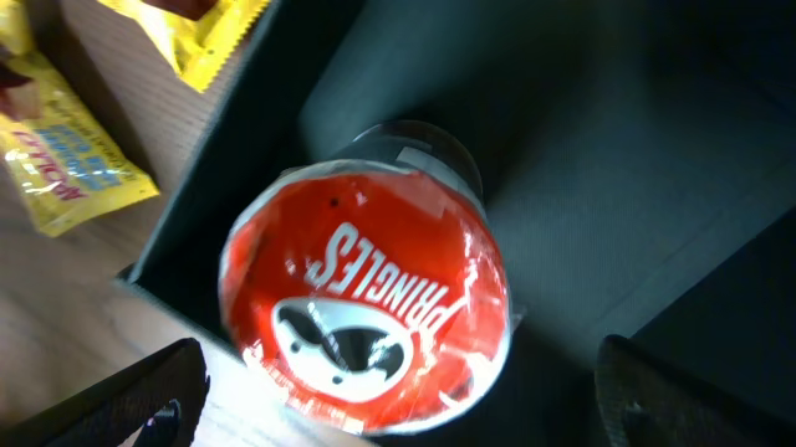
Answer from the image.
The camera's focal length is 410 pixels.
Which image half, left or right, should the arm drop a lid in so it is on the other side from the yellow packet at x=194, y=29? -> right
Which way should the camera pan to bring the Apollo packet at x=78, y=180 to the middle of the frame: left or right? -> left
